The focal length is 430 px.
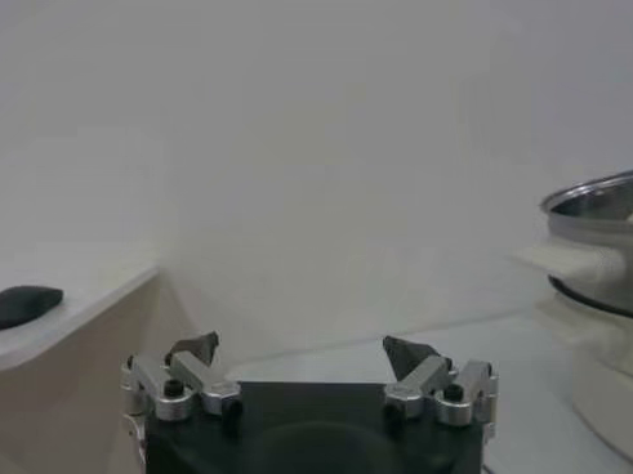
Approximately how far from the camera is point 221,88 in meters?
0.637

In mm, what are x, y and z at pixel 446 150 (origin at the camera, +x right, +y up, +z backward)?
(193, 130, -649)

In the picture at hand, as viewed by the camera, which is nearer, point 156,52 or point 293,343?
point 156,52

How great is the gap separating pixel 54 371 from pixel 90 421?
0.121 m

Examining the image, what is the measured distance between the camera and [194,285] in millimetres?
709

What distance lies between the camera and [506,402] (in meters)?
0.494

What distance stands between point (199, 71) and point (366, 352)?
507 millimetres

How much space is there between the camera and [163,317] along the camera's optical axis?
0.724 m

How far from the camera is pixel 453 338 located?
66.3 cm

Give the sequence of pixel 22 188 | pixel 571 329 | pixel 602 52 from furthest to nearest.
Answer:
1. pixel 22 188
2. pixel 602 52
3. pixel 571 329

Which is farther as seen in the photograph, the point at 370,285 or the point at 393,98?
the point at 370,285

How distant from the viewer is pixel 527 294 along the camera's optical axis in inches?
27.28

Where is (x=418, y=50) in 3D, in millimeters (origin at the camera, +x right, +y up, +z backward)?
(145, 267, -620)

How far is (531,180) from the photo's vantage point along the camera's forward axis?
2.148 feet

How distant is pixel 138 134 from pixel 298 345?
1.430 ft

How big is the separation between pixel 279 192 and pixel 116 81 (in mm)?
306

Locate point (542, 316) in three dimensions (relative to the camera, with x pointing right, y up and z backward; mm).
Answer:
(212, -75, -414)

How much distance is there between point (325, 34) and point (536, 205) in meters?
0.406

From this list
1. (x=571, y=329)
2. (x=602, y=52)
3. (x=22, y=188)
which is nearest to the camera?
(x=571, y=329)

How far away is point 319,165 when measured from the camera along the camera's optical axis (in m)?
0.658

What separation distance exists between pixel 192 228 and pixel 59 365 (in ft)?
1.251

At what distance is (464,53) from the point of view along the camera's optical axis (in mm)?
620

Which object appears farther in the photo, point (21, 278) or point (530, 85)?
point (21, 278)
